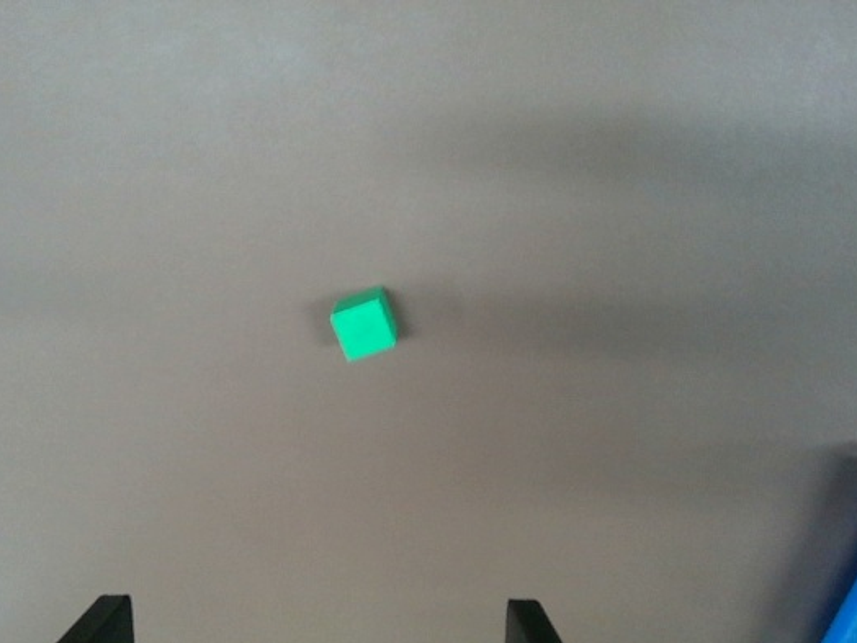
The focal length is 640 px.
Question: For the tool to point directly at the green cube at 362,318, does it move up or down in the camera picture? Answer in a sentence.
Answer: In the camera picture, the vertical way to aim at the green cube at 362,318 is up.

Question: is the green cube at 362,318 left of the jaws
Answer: No.

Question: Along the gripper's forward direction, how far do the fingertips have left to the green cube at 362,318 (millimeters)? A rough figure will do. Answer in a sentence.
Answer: Moving straight along its axis, the tool tip reaches the level of the green cube at 362,318 after 273 mm.

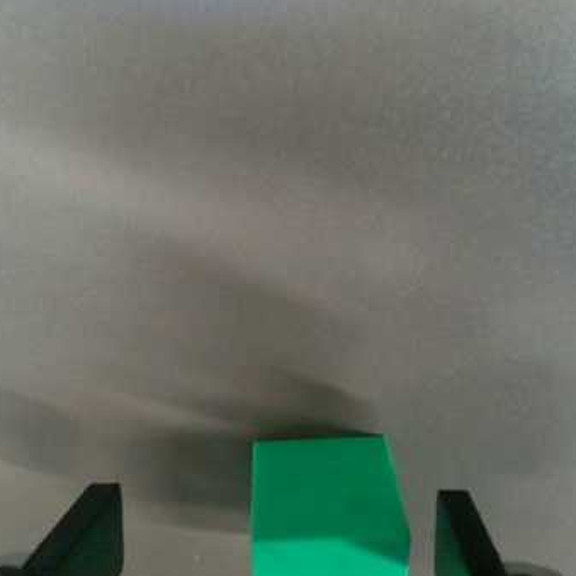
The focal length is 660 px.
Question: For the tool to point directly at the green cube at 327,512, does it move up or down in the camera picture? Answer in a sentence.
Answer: In the camera picture, the vertical way to aim at the green cube at 327,512 is up.

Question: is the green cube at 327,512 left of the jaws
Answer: No.

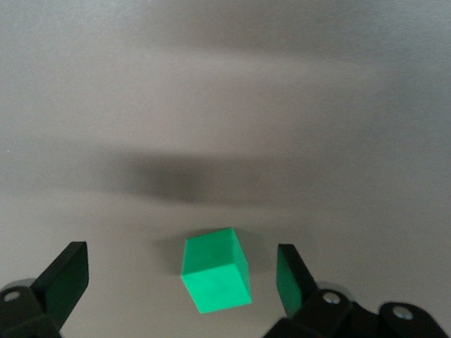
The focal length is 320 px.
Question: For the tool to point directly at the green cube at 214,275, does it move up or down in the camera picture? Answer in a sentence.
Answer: In the camera picture, the vertical way to aim at the green cube at 214,275 is down.

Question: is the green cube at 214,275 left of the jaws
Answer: No.

